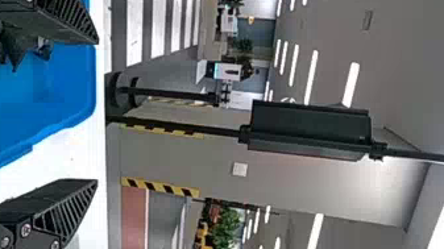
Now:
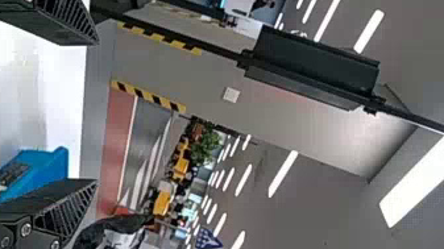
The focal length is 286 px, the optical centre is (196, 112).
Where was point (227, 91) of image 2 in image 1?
[235, 167]
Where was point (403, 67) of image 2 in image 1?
[395, 108]
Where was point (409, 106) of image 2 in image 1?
[414, 144]
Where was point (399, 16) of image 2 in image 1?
[373, 66]
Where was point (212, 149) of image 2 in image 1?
[234, 229]
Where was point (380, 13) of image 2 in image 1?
[355, 65]
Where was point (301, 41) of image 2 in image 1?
[291, 107]
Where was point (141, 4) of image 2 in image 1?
[139, 103]
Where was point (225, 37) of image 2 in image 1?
[221, 117]
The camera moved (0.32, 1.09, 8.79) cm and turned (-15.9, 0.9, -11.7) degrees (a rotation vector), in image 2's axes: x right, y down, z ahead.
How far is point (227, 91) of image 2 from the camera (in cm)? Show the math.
In image 1: (235, 167)
Lens distortion: small
Corrected for the turn = (235, 167) rotated by (15.9, -0.9, 11.7) degrees = (226, 94)
Shift in y = 94 - 91 = 3 px, too small to triangulate
Depth by eye ≈ 259.7 cm
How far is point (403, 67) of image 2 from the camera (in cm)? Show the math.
In image 1: (395, 108)
Lens distortion: small
Corrected for the turn = (395, 108) rotated by (15.9, -0.9, 11.7) degrees = (398, 69)
Shift in x = 398 - 403 = -5 px, too small to triangulate
Depth by eye ≈ 283.5 cm
